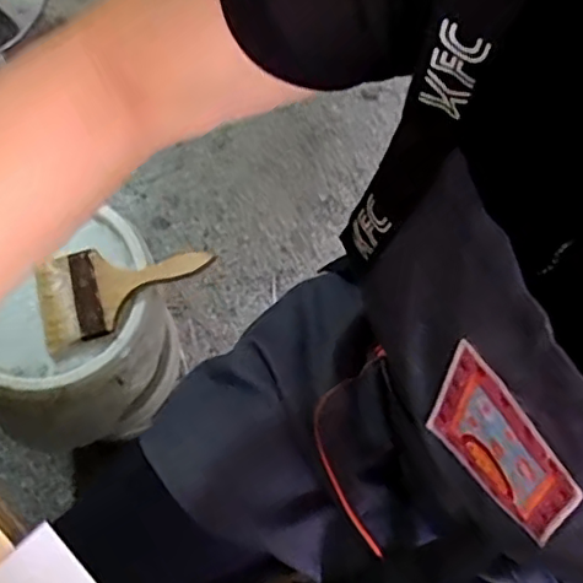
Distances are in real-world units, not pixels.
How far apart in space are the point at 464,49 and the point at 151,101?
153mm

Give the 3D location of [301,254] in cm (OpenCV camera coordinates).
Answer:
(1.8, -6.9, 136.0)

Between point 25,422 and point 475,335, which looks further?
point 25,422

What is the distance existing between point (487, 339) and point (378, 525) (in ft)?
0.751

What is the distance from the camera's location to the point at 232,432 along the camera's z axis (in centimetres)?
51.4

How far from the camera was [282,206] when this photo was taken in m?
1.362

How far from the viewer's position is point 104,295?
0.781 meters

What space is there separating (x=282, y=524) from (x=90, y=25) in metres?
0.340

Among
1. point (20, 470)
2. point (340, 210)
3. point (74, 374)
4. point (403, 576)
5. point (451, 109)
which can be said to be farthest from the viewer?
point (340, 210)

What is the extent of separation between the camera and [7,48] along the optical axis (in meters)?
1.479

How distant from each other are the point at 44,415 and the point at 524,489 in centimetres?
62.3

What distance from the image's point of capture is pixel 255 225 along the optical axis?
1367 millimetres

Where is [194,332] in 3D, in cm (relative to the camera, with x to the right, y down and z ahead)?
(-17.6, 7.4, 127.1)

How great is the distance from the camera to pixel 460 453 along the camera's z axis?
0.359 m

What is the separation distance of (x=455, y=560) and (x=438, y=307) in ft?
0.682

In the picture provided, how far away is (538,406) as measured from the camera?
0.913ft

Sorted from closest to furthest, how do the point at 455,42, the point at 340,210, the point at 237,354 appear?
1. the point at 455,42
2. the point at 237,354
3. the point at 340,210

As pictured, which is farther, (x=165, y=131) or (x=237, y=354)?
(x=237, y=354)

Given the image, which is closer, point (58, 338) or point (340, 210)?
point (58, 338)

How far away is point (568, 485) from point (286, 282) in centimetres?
108.2

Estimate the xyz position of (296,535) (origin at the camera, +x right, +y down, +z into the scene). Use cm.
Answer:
(0.4, 17.4, 49.2)

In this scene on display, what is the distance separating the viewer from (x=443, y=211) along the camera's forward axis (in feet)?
1.032

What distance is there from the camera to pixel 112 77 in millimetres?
336
